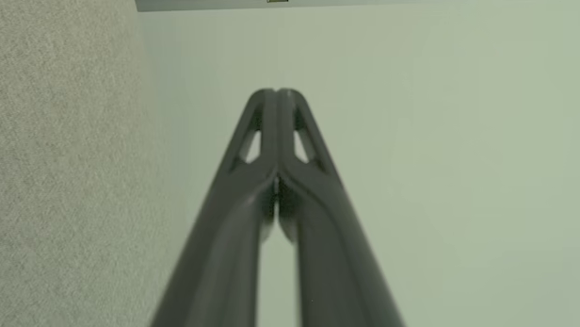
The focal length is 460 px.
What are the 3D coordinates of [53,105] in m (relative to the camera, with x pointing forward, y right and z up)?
(0.256, -0.137, 0.033)

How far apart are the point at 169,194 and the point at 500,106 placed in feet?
2.127

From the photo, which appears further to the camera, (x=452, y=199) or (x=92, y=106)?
(x=452, y=199)

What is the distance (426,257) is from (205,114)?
617 mm

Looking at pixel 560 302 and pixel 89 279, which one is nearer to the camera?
pixel 89 279

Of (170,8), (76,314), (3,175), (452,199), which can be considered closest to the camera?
(3,175)

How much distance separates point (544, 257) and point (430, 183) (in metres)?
0.375

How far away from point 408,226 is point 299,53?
1.608 feet

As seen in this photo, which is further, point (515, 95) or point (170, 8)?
point (515, 95)

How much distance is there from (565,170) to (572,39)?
11.72 inches

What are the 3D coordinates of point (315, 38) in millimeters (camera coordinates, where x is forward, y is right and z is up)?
(759, 46, 213)

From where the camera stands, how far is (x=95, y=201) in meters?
0.316

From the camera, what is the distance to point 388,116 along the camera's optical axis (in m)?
0.868

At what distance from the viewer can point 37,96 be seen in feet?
0.790

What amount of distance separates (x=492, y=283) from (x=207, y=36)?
90.2 centimetres

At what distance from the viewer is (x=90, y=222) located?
1.013 feet

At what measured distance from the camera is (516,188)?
0.988m

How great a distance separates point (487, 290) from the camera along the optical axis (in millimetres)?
1200

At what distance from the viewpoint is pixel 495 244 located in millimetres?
1097

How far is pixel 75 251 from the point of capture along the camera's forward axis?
29.1cm

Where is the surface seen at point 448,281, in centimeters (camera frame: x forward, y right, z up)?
(117.8, 37.7, -27.2)

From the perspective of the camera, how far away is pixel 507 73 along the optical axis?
2.674 ft

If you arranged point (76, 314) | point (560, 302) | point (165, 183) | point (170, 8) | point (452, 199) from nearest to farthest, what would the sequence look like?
point (76, 314) < point (165, 183) < point (170, 8) < point (452, 199) < point (560, 302)
